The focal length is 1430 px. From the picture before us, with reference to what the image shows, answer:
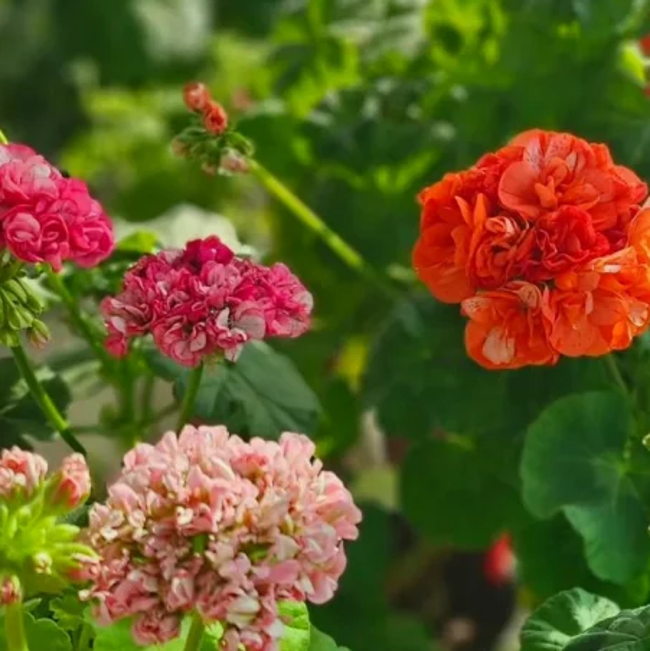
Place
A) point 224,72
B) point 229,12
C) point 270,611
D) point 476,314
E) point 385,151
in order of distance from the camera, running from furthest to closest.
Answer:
point 229,12 → point 224,72 → point 385,151 → point 476,314 → point 270,611

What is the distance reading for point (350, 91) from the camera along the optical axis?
3.40 feet

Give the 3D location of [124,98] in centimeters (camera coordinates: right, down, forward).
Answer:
(-20, -23, 143)

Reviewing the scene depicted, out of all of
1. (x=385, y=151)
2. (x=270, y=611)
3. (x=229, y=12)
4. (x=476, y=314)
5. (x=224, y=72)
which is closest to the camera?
(x=270, y=611)

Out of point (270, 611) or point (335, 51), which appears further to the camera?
point (335, 51)

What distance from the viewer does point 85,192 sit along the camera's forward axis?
0.67 meters

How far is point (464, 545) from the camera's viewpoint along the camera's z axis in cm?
98

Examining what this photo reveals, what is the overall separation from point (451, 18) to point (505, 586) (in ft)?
1.82

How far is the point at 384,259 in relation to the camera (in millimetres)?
1041

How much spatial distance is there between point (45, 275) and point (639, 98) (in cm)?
42

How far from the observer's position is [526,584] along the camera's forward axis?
92 cm

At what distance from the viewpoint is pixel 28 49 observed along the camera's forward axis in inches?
80.2

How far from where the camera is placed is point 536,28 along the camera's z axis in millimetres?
960

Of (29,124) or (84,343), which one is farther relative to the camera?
(29,124)

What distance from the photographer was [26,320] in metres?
0.66

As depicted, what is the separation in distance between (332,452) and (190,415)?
0.29 metres

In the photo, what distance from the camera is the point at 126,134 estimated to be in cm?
139

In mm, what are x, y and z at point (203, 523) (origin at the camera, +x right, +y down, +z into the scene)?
(-45, 74, 540)

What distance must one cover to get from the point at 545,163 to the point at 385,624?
505 mm

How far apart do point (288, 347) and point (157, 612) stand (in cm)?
51

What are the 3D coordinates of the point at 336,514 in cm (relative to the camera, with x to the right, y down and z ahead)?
(0, 8, 58)

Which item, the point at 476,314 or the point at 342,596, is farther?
the point at 342,596

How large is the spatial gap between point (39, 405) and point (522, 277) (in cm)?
31
